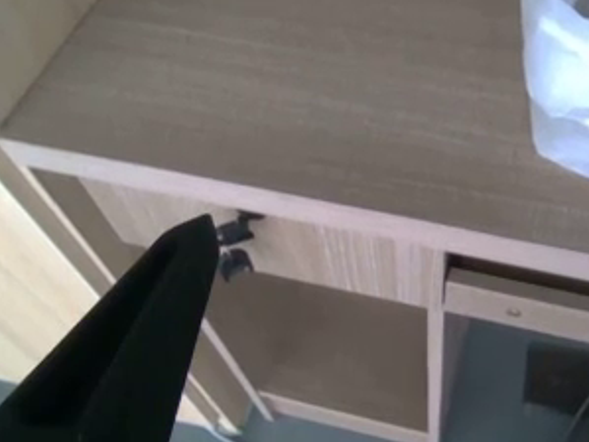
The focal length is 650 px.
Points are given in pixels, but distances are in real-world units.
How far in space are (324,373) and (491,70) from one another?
0.586 meters

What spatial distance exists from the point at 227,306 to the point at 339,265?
310mm

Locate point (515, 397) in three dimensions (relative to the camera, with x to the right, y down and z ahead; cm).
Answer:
(34.5, 27.7, 95.9)

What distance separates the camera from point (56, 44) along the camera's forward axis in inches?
19.97

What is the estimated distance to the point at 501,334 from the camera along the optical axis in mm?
1033

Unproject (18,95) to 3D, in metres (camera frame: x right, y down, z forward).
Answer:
(-0.184, -0.084, 0.481)

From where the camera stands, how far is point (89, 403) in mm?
89

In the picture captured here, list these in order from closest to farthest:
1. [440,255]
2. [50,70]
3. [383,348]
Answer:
[440,255] → [50,70] → [383,348]

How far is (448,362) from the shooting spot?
2.273 feet

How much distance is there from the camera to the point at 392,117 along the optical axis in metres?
0.424

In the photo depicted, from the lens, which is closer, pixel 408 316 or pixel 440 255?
pixel 440 255

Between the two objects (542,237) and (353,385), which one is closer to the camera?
(542,237)

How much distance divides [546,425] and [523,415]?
0.038 meters

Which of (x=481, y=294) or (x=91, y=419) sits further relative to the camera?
(x=481, y=294)

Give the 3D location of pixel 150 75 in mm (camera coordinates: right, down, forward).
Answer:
(-97, -100, 480)

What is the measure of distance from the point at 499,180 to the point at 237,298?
46.0 cm

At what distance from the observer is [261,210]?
419mm

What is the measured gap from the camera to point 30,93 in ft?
1.593

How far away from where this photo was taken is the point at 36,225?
20.83 inches

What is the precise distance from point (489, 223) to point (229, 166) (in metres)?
0.165

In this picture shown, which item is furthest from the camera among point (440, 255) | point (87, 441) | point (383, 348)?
point (383, 348)

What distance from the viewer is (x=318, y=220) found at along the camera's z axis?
1.329ft

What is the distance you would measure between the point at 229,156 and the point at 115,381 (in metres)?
0.339
